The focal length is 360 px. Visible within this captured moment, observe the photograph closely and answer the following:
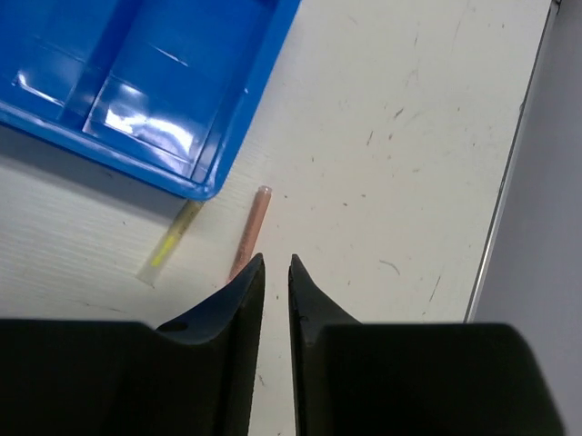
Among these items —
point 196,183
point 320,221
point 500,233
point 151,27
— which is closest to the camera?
point 196,183

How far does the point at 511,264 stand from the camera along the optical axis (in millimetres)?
430

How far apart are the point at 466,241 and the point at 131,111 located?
1.161ft

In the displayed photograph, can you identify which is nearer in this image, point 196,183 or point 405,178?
point 196,183

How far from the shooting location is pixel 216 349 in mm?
56

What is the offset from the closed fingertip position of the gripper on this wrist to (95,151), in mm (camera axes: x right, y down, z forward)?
(-91, -52, 25)

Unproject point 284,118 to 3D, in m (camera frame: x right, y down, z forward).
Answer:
(-0.006, -0.090, 0.305)

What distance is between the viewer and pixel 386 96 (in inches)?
13.63

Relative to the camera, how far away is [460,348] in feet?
0.106

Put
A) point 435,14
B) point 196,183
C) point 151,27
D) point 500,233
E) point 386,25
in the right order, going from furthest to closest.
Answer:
1. point 500,233
2. point 435,14
3. point 386,25
4. point 151,27
5. point 196,183

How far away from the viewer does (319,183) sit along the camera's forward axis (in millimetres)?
320

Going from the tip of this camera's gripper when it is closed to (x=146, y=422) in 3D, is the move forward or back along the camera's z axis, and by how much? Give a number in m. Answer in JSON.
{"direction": "back", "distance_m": 0.111}

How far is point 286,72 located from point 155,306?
22.0cm

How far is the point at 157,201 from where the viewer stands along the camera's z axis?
26.7 centimetres

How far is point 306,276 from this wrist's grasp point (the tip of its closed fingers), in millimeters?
34

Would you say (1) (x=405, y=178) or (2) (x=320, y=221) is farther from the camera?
(1) (x=405, y=178)

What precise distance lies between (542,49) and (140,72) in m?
0.487

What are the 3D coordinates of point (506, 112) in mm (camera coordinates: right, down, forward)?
(253, -131, 415)

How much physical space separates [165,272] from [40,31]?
182mm

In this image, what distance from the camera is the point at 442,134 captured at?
37.6 cm

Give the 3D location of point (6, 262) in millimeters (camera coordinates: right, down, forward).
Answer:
(-187, 26, 232)

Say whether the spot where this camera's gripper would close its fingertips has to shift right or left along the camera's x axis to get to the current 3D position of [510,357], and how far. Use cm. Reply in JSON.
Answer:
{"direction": "right", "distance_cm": 2.6}

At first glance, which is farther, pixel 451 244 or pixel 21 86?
pixel 451 244

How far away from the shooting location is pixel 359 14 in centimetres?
33.2

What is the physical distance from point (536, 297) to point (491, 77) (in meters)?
0.255

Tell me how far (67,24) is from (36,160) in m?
0.094

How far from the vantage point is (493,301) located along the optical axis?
1.428ft
